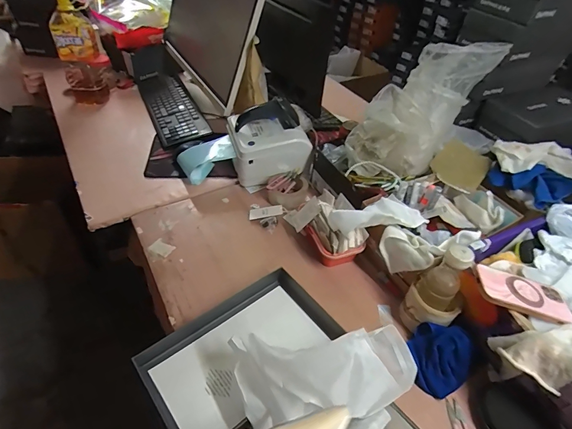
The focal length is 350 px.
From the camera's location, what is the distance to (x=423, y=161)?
2.618ft

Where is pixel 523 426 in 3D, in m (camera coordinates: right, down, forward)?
(0.348, 0.311, 0.508)

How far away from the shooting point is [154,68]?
1.270 m

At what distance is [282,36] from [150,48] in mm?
485

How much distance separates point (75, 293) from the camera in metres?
1.299

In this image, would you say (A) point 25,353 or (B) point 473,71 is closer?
(B) point 473,71

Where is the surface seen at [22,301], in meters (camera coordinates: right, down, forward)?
(-0.969, 0.321, 1.277)

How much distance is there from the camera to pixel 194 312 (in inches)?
24.60

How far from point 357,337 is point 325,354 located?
0.045 metres

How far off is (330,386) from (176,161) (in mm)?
727

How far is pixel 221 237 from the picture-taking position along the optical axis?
0.794 metres

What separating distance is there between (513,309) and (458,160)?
464 mm

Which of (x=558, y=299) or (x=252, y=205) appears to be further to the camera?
(x=252, y=205)

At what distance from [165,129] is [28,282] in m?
0.822

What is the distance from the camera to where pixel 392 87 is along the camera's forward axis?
0.802m

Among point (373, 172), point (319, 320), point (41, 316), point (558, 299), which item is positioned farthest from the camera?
point (41, 316)

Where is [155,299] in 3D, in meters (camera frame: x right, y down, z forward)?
(-0.301, 0.197, 0.798)

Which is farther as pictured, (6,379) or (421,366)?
(6,379)

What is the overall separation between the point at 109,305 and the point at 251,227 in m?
0.833

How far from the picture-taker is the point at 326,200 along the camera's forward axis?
770 millimetres

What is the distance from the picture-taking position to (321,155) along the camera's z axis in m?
0.871

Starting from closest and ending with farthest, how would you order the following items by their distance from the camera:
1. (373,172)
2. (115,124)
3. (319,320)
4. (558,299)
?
(558,299), (319,320), (373,172), (115,124)

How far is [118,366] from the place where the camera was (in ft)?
3.980
